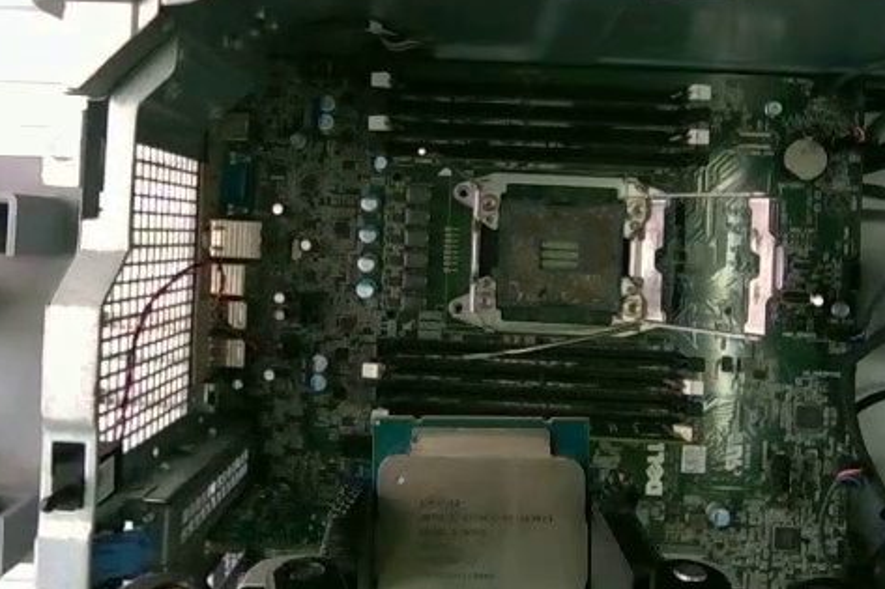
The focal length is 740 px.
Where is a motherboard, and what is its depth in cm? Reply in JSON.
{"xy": [612, 247], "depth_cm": 35.2}
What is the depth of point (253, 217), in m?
0.359
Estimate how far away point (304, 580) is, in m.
0.108
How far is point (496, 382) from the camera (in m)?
0.355
